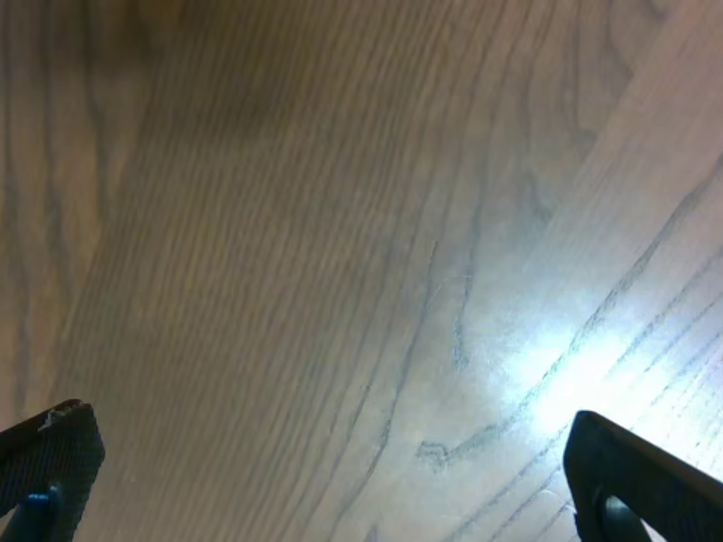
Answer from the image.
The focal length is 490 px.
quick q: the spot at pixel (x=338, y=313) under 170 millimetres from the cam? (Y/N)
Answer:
N
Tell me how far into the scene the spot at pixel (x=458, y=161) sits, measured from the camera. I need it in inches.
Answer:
Close to 8.3 inches.
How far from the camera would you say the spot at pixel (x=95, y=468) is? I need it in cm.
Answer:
Roughly 9.4 centimetres.
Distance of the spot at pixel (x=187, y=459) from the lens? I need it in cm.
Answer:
Around 24.7 centimetres.
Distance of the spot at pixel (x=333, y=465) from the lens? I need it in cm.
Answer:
24.9 centimetres or so.
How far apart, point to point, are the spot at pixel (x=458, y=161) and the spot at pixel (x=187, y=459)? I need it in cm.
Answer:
roughly 19.8 centimetres
